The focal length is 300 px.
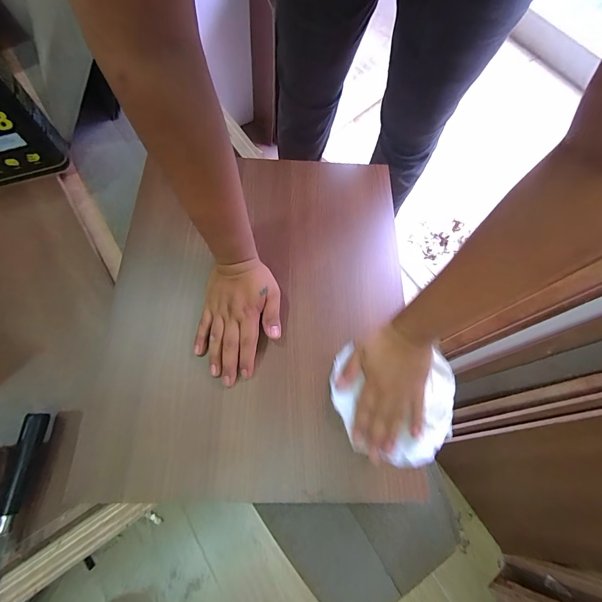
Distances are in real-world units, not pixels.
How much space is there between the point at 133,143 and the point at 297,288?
1.512 ft

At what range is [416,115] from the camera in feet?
1.685

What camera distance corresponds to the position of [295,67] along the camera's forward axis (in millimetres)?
544

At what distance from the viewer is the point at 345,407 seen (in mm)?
390

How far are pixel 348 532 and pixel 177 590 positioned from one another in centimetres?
50.3

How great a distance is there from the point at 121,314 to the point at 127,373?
83 millimetres

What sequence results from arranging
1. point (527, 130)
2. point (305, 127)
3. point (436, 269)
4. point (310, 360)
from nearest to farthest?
point (310, 360)
point (305, 127)
point (436, 269)
point (527, 130)

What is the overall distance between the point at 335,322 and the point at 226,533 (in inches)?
23.08

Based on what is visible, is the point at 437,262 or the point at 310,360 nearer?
the point at 310,360

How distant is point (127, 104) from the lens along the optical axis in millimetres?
263

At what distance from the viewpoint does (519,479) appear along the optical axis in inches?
23.96

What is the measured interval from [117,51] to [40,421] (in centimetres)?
42.8

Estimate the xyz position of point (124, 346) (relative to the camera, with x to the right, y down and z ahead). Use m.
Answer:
(-0.241, 0.062, 0.414)

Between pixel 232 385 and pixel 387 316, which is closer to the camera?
pixel 232 385

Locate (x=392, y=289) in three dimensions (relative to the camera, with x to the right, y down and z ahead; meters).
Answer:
(0.141, -0.018, 0.464)

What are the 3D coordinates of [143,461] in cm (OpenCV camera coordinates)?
(-19.2, 19.5, 36.8)

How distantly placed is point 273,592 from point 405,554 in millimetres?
369

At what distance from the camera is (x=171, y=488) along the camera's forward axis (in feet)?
1.185

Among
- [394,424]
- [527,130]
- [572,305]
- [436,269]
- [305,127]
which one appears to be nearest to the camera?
[394,424]

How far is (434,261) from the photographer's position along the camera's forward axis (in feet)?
3.288

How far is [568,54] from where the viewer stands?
1.345m

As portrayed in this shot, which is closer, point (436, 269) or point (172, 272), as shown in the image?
point (172, 272)

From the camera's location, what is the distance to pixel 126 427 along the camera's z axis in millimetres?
377
